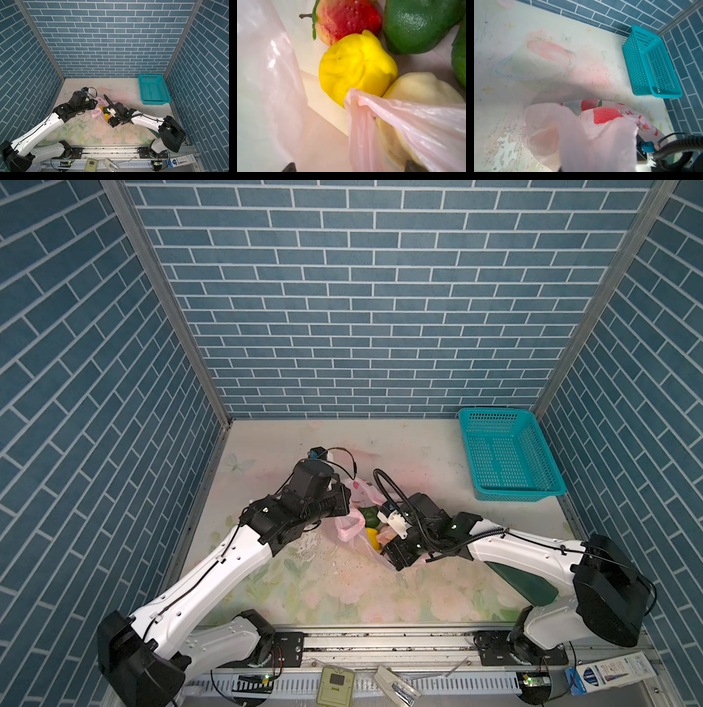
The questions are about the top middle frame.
[request] Could you estimate how far the strawberry at (344, 14) is from the fingertips of the gripper? Reply in plain English.
[reply] The strawberry at (344, 14) is located 121 mm from the end effector's fingertips.
